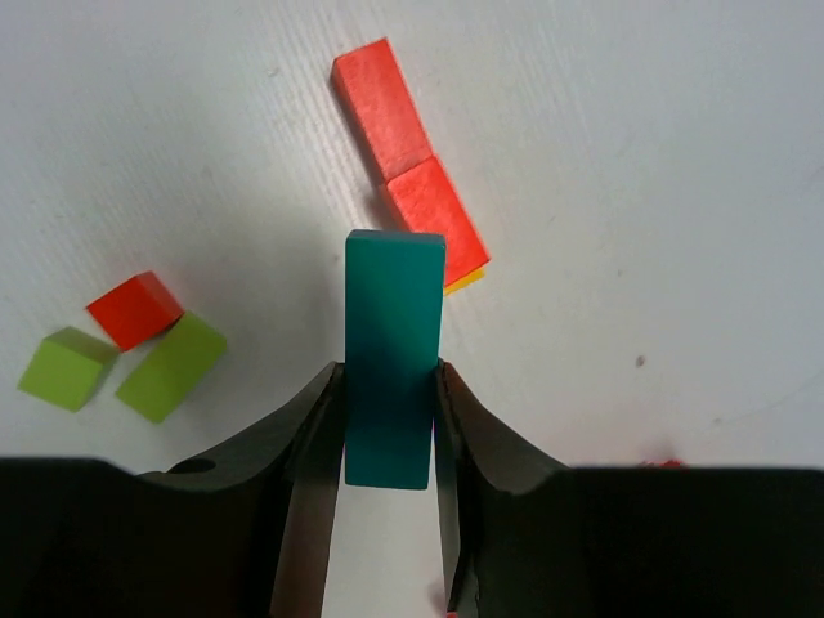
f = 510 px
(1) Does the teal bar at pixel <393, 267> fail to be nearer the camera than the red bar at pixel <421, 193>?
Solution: No.
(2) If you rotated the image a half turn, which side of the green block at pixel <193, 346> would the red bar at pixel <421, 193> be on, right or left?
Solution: Left.
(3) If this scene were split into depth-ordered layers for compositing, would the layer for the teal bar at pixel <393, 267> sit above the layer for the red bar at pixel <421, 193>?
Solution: Yes.
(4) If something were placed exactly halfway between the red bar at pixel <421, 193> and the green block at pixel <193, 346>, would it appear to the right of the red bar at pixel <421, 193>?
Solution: No.
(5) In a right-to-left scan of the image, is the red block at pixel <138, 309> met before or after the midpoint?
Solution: After.
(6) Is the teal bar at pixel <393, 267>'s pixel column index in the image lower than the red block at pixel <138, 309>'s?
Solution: No.
